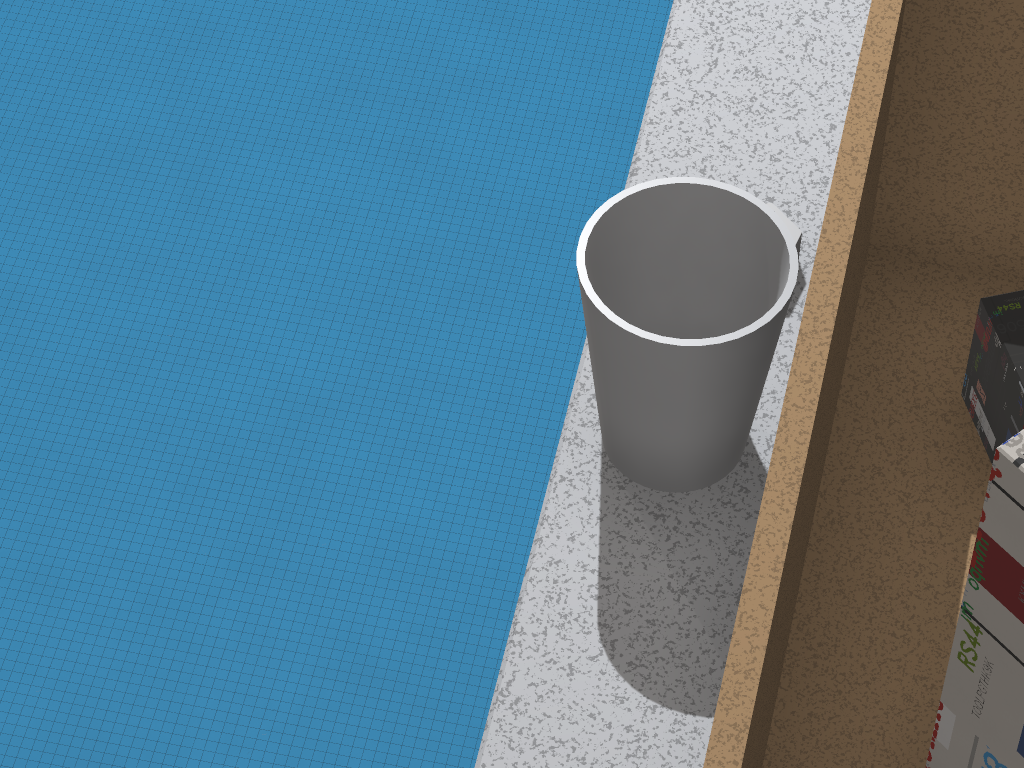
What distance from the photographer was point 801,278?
1.160 meters

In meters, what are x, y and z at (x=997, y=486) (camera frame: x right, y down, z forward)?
(0.140, 0.030, 0.854)

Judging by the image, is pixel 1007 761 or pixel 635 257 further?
pixel 635 257

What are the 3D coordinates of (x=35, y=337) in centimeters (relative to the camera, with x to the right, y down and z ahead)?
(-37.4, -3.6, 231.9)

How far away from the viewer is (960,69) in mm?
1073

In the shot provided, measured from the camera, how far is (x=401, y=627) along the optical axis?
2.153 metres

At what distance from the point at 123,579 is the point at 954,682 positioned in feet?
4.311

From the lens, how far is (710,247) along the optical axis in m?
1.075

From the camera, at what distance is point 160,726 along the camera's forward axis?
210.1 centimetres

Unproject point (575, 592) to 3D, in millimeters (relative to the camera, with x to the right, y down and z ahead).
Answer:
(23, 75, 1069)

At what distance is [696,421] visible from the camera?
1053 mm

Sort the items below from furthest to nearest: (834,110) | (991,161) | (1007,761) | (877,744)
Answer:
(834,110) > (991,161) > (877,744) > (1007,761)

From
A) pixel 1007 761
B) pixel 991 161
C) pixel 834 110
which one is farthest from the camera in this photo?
pixel 834 110

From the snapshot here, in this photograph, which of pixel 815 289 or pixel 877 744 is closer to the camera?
pixel 815 289

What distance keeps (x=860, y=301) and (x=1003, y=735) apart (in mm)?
263

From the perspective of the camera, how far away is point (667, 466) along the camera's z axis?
1080 millimetres

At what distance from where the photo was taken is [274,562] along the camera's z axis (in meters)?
2.188

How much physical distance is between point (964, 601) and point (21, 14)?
5.804ft

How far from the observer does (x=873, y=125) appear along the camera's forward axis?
0.979 metres

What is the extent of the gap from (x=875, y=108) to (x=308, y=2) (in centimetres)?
161.0

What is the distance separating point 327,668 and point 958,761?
3.952ft

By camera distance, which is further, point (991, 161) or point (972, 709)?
point (991, 161)

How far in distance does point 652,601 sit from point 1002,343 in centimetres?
15.6
